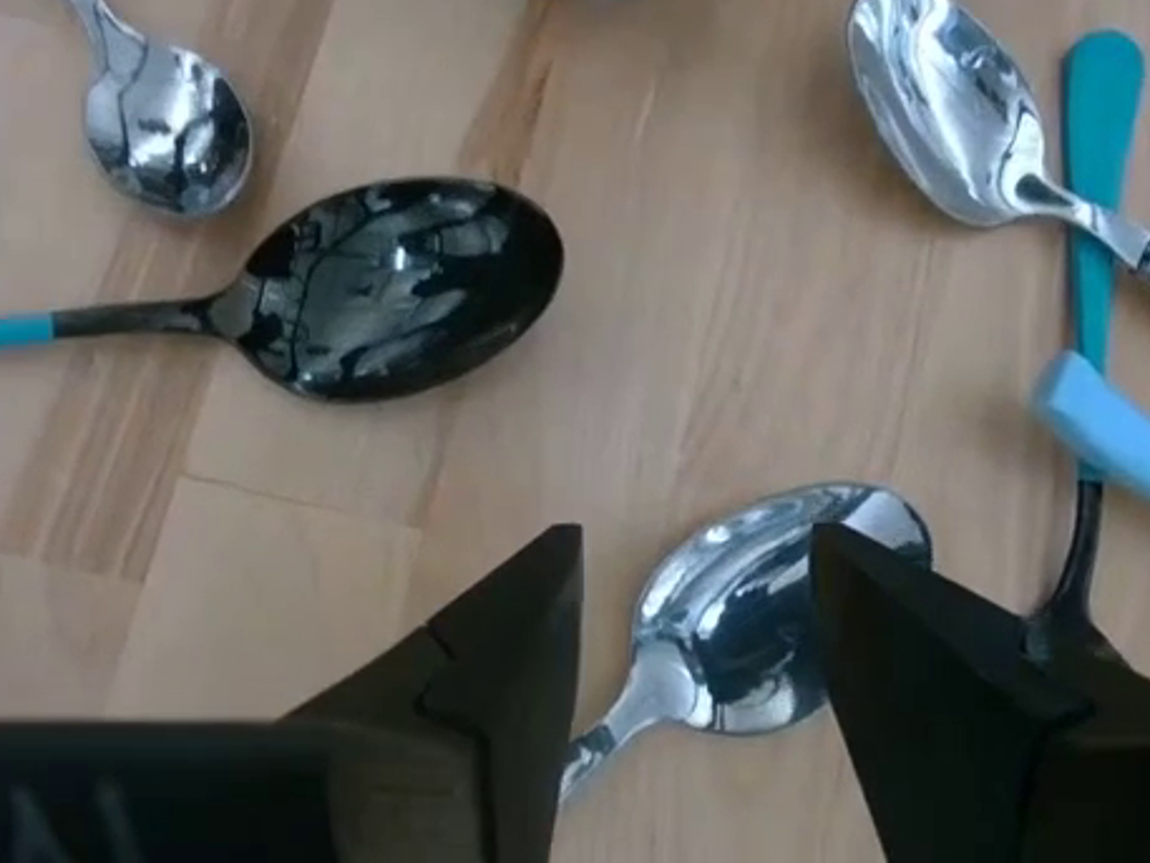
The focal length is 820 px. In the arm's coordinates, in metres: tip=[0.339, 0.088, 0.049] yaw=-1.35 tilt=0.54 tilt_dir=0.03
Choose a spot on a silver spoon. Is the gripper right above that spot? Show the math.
Silver spoon: at (725, 678)
Where the gripper would land: (635, 553)
Gap right in the picture: about 0.015 m
Gap up in the picture: about -0.023 m
Picture right, in the arm's axes = (cos(yaw), sin(yaw)) = (cos(-1.35), sin(-1.35)) = (0.219, -0.976)
Picture up, in the arm's axes = (-sin(yaw), cos(yaw)) = (0.976, 0.219)
Move = gap right * picture right + gap up * picture up = 0.015 * (0.219, -0.976) + (-0.023) * (0.976, 0.219) = (-0.019, -0.020) m
Target = tip + move = (0.339, 0.088) + (-0.019, -0.020) = (0.320, 0.068) m
Distance to move = sqrt((-0.019)^2 + (-0.020)^2) = 0.028 m
Lined up (within 0.02 m)? 0.028 >= 0.02, so no
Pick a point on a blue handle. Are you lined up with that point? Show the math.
Blue handle: at (1123, 444)
Where the gripper would land: (635, 553)
Gap right in the picture: about 0.098 m
Gap up in the picture: about 0.022 m
Picture right, in the arm's axes = (cos(yaw), sin(yaw)) = (cos(-1.35), sin(-1.35)) = (0.219, -0.976)
Picture up, in the arm's axes = (-sin(yaw), cos(yaw)) = (0.976, 0.219)
Move = gap right * picture right + gap up * picture up = 0.098 * (0.219, -0.976) + 0.022 * (0.976, 0.219) = (0.043, -0.091) m
Target = tip + move = (0.339, 0.088) + (0.043, -0.091) = (0.382, -0.003) m
Distance to move = sqrt(0.043^2 + (-0.091)^2) = 0.101 m
Lined up (within 0.02 m)? 0.101 >= 0.02, so no
